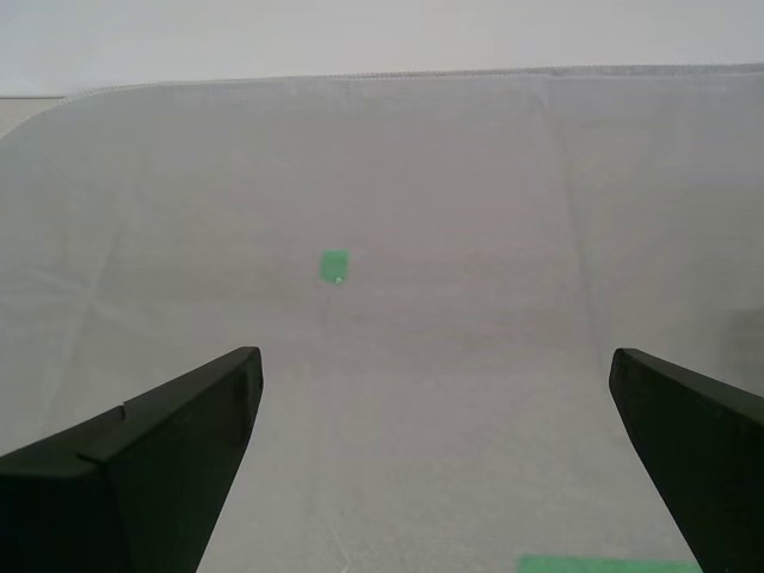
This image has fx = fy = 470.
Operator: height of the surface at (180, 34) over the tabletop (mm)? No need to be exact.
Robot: roughly 39 millimetres
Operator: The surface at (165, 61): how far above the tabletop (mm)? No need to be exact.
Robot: roughly 17 millimetres
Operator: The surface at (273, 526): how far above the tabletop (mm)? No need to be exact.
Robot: roughly 0 millimetres
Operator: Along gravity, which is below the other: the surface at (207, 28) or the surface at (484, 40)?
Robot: the surface at (484, 40)
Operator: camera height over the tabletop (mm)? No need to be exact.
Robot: roughly 281 millimetres
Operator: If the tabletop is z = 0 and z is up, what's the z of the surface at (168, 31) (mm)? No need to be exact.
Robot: roughly 42 millimetres
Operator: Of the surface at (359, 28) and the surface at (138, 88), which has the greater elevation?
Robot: the surface at (359, 28)
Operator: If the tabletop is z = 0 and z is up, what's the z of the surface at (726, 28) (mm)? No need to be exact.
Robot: roughly 25 millimetres
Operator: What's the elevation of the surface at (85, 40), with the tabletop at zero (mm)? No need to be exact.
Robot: roughly 37 millimetres
